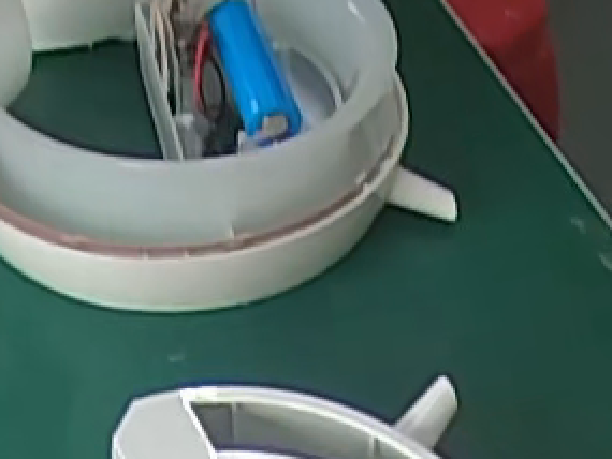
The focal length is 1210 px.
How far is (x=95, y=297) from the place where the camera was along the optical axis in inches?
14.76

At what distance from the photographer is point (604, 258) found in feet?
1.323

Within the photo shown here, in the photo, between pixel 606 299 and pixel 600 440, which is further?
pixel 606 299

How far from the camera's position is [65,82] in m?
0.495

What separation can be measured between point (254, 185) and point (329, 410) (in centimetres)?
8.1

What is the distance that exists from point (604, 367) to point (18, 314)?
182mm

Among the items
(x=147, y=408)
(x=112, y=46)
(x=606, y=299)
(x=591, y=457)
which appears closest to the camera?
(x=147, y=408)

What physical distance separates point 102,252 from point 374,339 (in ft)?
0.298

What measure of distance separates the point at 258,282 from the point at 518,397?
8.6cm

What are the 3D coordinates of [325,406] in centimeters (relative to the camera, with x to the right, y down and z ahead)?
(0.5, 4.5, 31.0)

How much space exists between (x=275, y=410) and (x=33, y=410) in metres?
0.076

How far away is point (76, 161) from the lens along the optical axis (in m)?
0.356

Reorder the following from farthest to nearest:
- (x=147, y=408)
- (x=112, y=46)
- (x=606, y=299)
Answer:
(x=112, y=46)
(x=606, y=299)
(x=147, y=408)

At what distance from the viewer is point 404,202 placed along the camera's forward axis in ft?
1.343

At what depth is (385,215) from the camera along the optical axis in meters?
0.406

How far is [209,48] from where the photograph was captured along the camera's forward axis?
0.433m

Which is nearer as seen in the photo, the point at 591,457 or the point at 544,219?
the point at 591,457

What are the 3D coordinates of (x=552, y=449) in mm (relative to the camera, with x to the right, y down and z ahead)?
(72, 64, 355)

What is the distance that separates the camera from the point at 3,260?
39.3cm

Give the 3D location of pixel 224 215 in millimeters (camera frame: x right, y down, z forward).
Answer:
(-25, -4, 368)

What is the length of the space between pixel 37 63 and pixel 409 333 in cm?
19.4

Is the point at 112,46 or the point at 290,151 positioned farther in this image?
the point at 112,46

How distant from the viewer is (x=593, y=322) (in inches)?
15.30
